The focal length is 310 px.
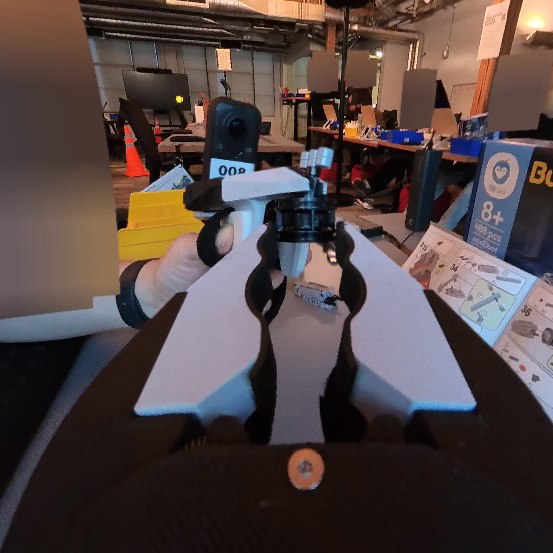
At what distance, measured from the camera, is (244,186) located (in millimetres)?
169

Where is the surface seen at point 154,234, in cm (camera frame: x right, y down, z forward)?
(-16.1, -6.0, 44.2)

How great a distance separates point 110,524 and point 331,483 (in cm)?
3.2

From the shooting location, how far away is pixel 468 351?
0.234 ft

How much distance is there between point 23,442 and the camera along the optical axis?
0.28m

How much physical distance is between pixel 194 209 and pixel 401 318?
179mm

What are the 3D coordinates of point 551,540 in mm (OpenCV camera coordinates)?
(38, 36, 42)

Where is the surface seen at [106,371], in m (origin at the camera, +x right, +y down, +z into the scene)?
(-0.037, 0.021, 0.078)

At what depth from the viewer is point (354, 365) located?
7.2 centimetres

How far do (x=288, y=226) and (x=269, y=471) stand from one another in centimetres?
10.4

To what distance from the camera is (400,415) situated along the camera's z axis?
2.50 inches

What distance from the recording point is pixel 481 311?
11.07 inches

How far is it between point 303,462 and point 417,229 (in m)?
0.71

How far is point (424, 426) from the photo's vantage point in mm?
60

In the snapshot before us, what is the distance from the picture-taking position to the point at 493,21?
2483mm

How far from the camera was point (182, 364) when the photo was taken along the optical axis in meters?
0.08
